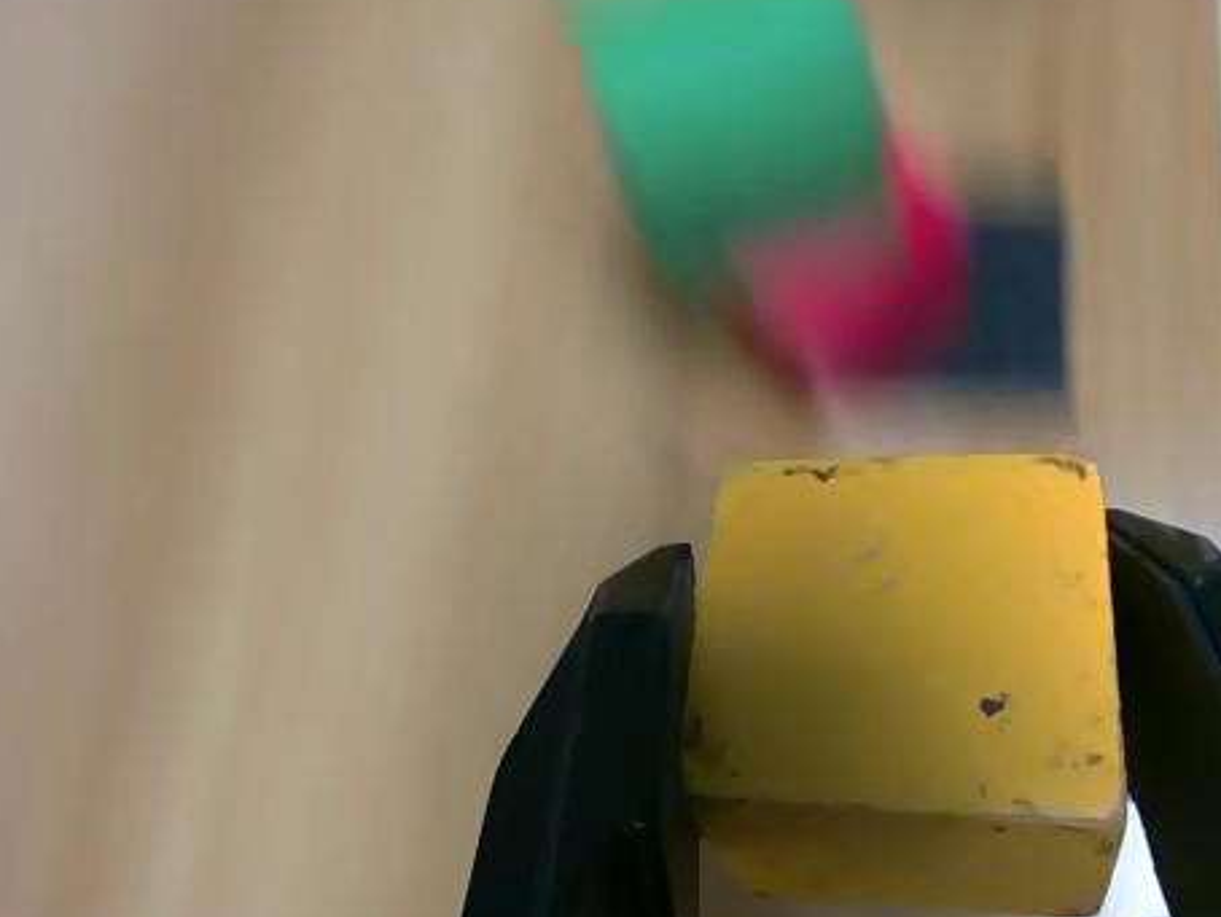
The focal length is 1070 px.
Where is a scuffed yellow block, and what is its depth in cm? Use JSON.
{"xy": [902, 665], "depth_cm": 10.0}
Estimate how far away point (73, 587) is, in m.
0.233
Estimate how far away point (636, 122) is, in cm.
16.2
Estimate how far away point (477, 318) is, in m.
0.242
